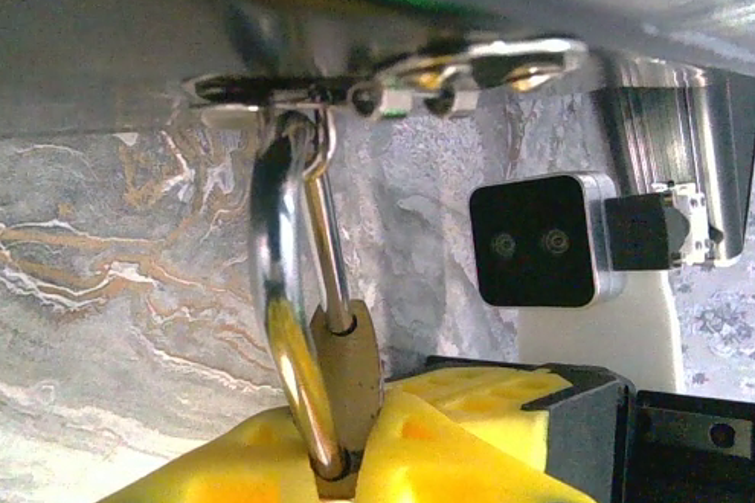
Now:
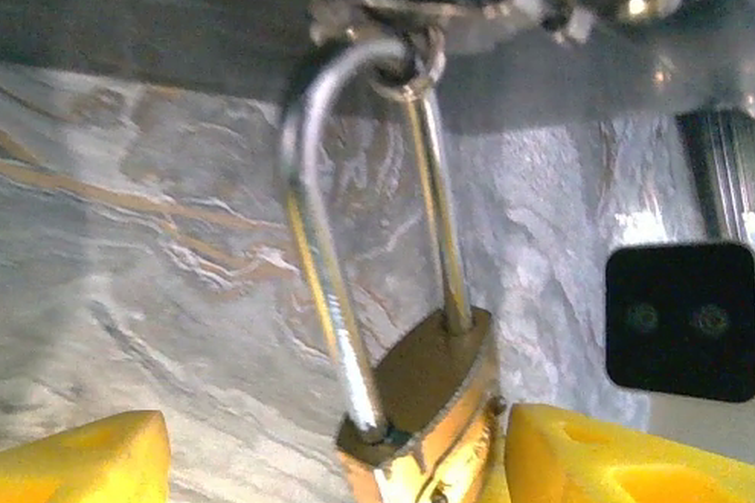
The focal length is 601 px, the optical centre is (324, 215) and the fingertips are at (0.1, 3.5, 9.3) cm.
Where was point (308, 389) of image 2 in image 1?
[174, 397]
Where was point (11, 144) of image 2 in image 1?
out of view
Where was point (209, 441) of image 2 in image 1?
[61, 460]
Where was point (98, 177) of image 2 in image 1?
out of view
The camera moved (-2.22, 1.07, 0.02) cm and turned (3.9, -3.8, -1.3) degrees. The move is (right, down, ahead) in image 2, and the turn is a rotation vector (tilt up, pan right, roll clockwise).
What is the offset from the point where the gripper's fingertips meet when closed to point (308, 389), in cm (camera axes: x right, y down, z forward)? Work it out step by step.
Match in image 1: (174, 397)
Lens distortion: small
Without the rotation = (174, 397) rotated by (-3.9, 3.8, 1.3) degrees = (208, 437)
Parallax in x = 208 - 308 = -100 px
Pixels from centre = 208 - 324 = -116 px
Depth = (focal length × move right - pixels from centre × move ahead) / parallax = (601 × (-2.22) - (-116) × 0.02) / (-100) = (-1334.22 - (-2.32)) / (-100) = -1331.9 / (-100) = 13.3 cm
Right of the camera = (x - centre x) × depth / focal length = (308 - 324) × 13.3 / 601 = -0.4 cm
Down from the camera = (y - centre y) × depth / focal length = (389 - 215) × 13.3 / 601 = 3.9 cm
Offset = (right, down, depth) - fingertips = (-0.4, 3.9, 13.3) - (0.1, 3.5, 9.3) = (-0.5, 0.4, 4.0) cm
If I closed now, would that point be between the fingertips? no
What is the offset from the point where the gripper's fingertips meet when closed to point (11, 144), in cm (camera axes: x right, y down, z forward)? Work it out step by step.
Match in image 1: out of view, so can't triangulate
Estimated depth ≈ 8.8 cm
Right of the camera = (x - centre x) × depth / focal length = (11 - 324) × 8.8 / 601 = -4.6 cm
Down from the camera = (y - centre y) × depth / focal length = (144 - 215) × 8.8 / 601 = -1.0 cm
Offset = (right, down, depth) - fingertips = (-4.6, -1.0, 8.8) - (0.1, 3.5, 9.3) = (-4.7, -4.5, -0.5) cm
If I closed now, would that point be between the fingertips? no
